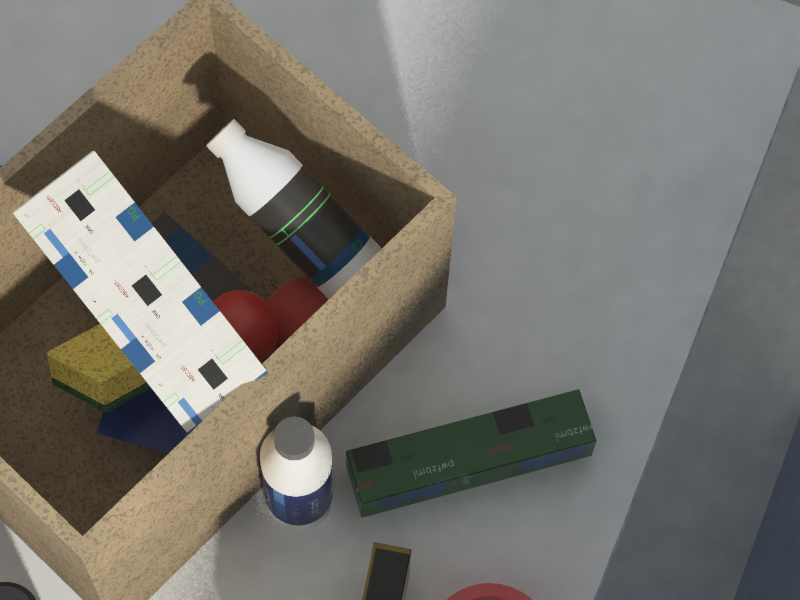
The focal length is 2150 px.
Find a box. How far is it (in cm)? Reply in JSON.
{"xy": [139, 290], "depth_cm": 151.4}
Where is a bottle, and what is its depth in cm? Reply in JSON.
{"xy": [293, 209], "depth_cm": 162.6}
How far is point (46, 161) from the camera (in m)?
1.615
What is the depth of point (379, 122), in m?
1.854
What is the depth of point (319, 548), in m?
1.712
